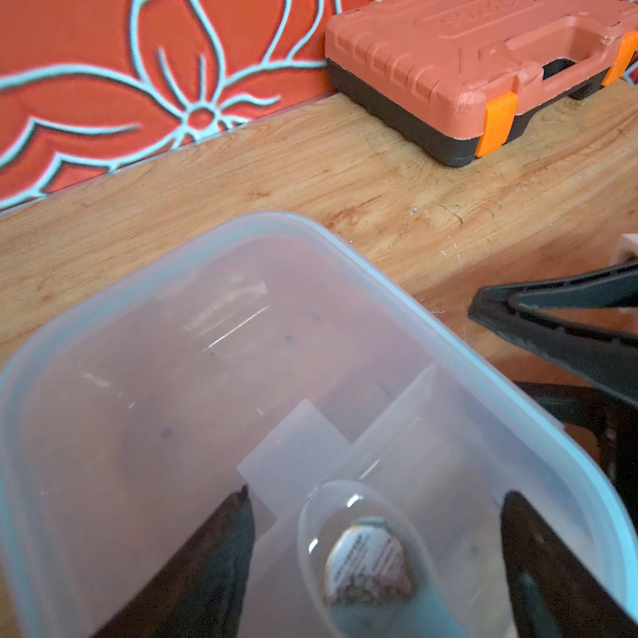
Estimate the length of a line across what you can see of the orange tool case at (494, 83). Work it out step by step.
Actual size: about 27.5 cm
Opposite edges: (332, 83), (611, 83)
Apparent size = 611 - 332 = 279 px
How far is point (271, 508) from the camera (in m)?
0.16
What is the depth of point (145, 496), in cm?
16.3
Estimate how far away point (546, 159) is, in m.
0.30
